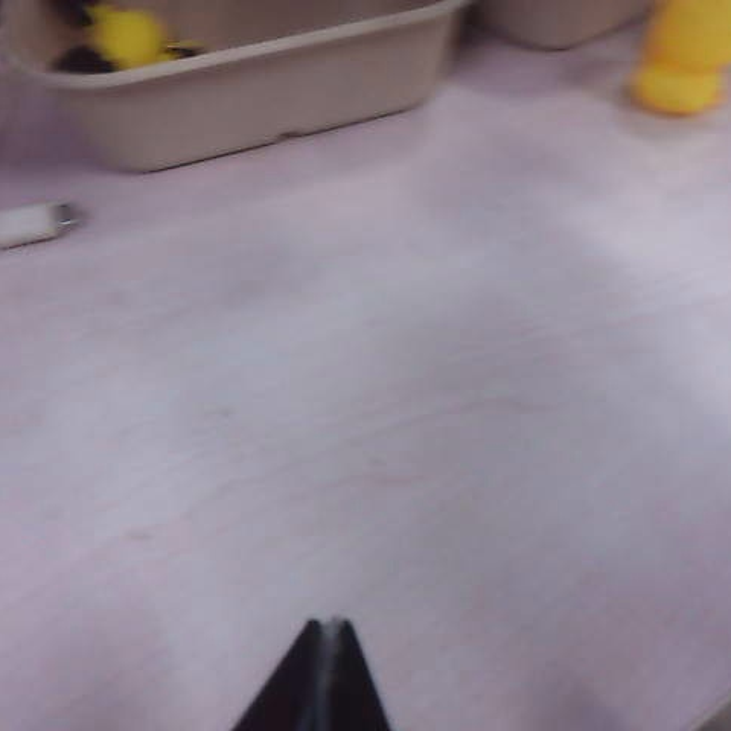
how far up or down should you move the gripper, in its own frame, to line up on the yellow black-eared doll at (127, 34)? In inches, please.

Up: 2.4 inches

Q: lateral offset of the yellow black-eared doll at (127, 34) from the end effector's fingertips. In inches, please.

Left: 4.1 inches

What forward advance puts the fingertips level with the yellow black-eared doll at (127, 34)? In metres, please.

0.246 metres

